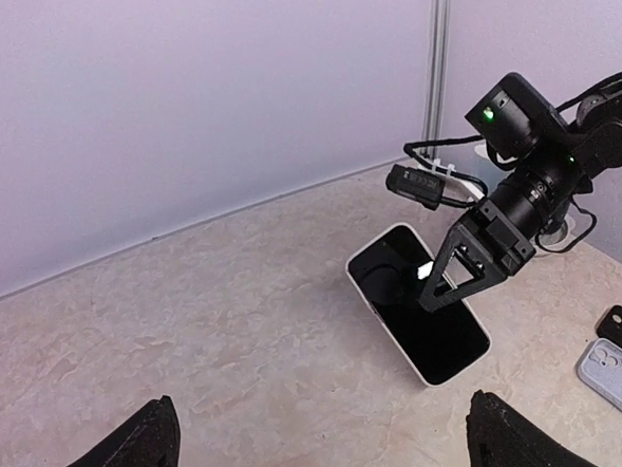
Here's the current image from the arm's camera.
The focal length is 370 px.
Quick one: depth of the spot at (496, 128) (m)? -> 0.294
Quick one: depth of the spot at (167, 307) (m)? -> 0.440
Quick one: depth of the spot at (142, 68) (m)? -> 0.465
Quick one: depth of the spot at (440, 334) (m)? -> 0.318
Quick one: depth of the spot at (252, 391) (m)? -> 0.343
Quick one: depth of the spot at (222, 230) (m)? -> 0.585
